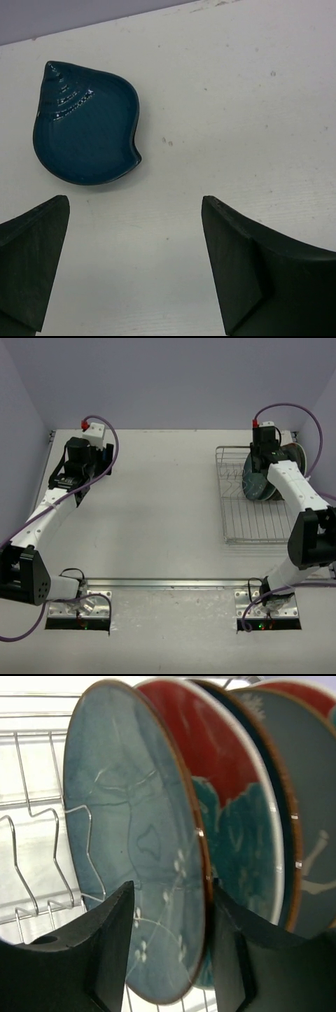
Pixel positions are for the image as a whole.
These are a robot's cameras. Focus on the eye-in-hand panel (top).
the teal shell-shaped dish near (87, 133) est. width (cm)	14
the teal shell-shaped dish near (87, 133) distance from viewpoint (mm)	377
